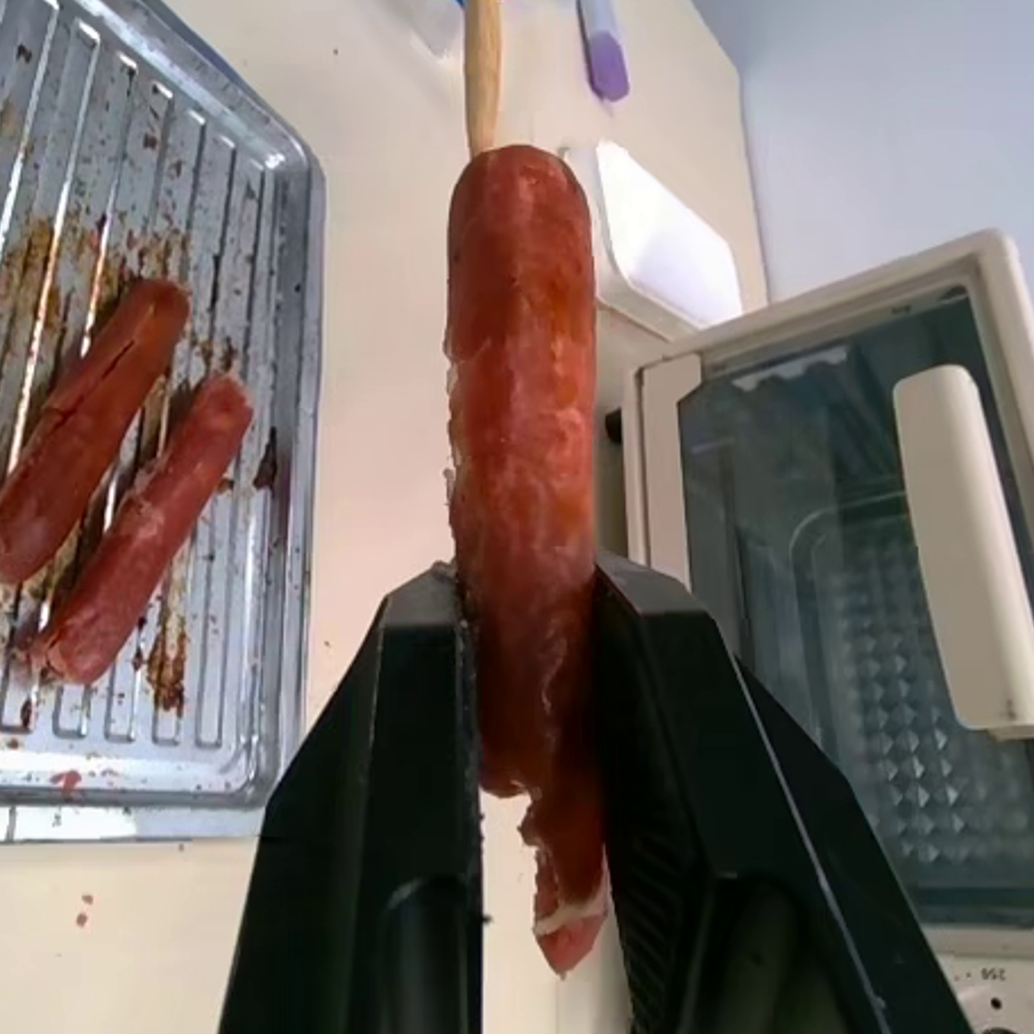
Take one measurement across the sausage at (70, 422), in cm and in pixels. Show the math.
True size ~ 1.8 cm
Endpoints: (44, 408), (117, 449)
Apparent size = sqrt((117 - 44)**2 + (449 - 408)**2) = 84 px
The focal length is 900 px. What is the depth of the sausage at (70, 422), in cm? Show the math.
Depth = focal length * true size / apparent size = 900 * 1.8 / 84 = 19.3 cm
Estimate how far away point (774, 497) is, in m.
0.391
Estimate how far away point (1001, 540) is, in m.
0.298
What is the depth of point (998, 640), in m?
0.286
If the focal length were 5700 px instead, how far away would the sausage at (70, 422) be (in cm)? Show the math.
Depth = focal length * true size / apparent size = 5700 * 1.8 / 84 = 122.1 cm
